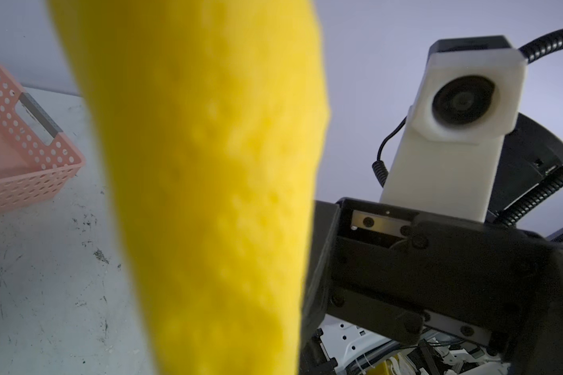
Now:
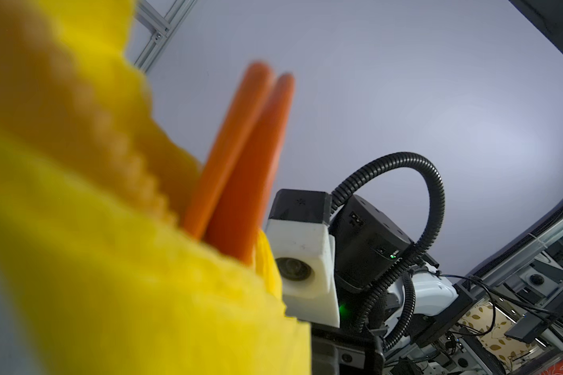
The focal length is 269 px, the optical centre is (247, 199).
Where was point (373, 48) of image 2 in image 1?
[424, 2]
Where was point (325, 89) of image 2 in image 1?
[366, 50]
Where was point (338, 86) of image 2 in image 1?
[381, 46]
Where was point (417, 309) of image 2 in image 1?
hidden
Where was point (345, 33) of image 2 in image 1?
out of view
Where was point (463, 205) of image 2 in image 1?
hidden
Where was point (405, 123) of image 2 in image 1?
hidden
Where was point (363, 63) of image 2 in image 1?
[411, 20]
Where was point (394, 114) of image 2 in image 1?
hidden
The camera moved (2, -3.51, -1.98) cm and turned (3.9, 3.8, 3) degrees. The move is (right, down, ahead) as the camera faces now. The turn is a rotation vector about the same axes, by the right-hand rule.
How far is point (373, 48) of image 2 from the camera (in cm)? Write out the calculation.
In image 1: (424, 2)
Lens distortion: small, but non-square pixels can throw off triangulation
Estimated depth ≈ 65.3 cm
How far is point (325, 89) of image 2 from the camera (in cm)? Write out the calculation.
In image 1: (366, 50)
Lens distortion: small, but non-square pixels can throw off triangulation
Estimated depth ≈ 69.3 cm
